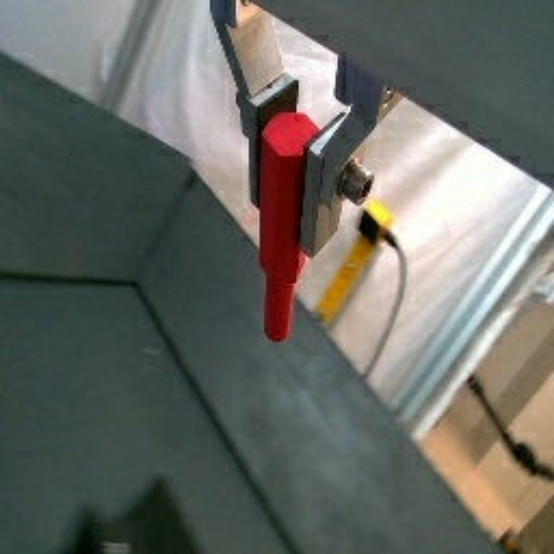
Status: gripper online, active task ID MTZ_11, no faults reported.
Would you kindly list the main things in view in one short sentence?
In view are a red object held in metal gripper jaws, a dark grey bin, a yellow bar-shaped device with a cable, a translucent sheet and a metal rail.

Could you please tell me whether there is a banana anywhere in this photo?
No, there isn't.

How distant is the red peg at (282,228) from pixel (304,410)?
39.4 cm.

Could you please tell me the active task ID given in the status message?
MTZ_11

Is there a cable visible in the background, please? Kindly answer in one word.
Yes

